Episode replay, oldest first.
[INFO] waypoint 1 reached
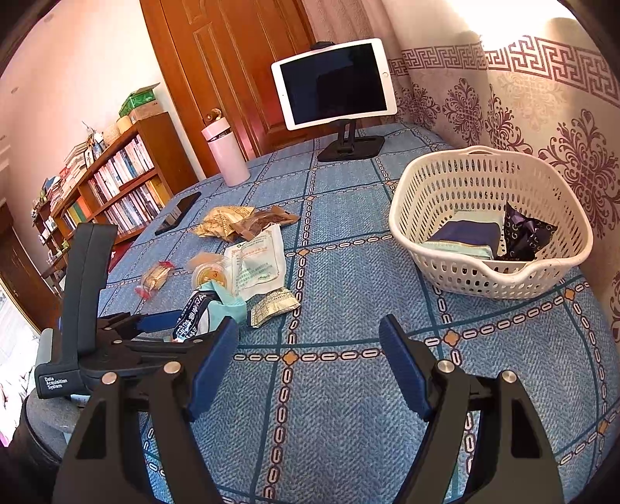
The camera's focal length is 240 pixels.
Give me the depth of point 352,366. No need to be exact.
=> about 6 inches
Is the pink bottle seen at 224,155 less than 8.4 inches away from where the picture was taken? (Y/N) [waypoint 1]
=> N
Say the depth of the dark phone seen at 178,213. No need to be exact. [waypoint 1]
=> about 20 inches
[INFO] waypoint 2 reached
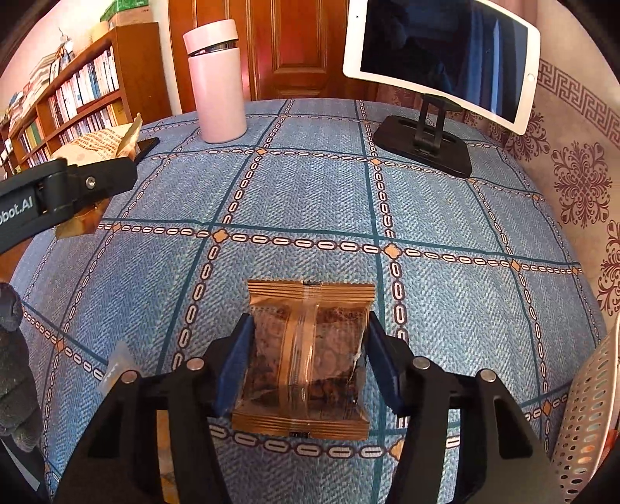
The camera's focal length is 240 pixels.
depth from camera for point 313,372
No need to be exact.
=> about 4 inches
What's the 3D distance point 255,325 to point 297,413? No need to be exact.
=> about 2 inches
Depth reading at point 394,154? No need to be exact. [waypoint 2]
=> about 10 inches
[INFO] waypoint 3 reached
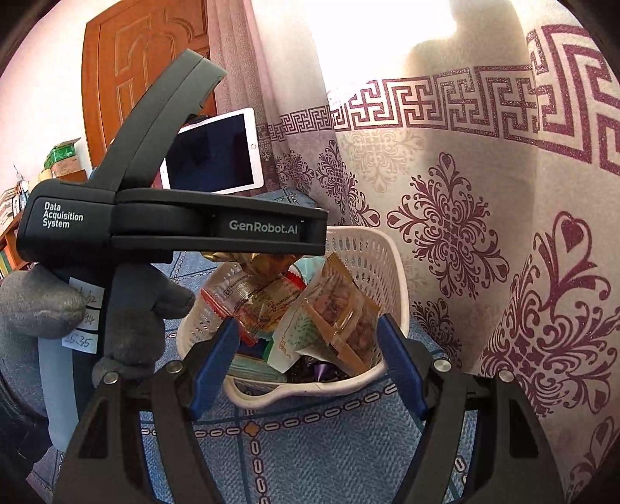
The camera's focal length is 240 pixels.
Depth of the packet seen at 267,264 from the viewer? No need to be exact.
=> about 6 inches
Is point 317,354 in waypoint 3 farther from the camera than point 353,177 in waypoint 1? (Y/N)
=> N
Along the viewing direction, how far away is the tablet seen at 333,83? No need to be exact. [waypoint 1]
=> about 15 inches
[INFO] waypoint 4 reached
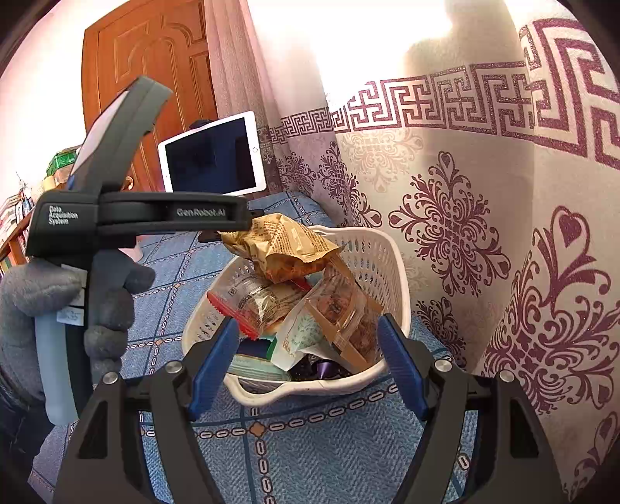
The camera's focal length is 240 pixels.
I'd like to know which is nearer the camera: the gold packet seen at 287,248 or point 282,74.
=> the gold packet seen at 287,248
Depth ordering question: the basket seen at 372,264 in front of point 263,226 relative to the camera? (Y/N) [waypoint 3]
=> N
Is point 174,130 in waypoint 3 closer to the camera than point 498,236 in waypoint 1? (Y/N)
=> Y
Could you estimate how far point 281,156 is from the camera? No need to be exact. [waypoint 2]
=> about 9 inches
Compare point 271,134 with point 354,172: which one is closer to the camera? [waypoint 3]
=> point 354,172
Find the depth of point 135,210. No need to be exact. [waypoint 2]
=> about 8 inches
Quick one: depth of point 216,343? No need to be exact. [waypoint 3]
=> about 3 inches
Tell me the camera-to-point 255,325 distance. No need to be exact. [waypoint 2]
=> about 4 inches
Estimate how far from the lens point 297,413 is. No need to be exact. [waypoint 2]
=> about 3 inches
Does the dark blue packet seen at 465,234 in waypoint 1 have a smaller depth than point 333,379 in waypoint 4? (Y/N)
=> N
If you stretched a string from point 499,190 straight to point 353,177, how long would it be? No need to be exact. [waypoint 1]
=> about 10 inches
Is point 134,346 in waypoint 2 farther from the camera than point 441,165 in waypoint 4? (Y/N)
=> N
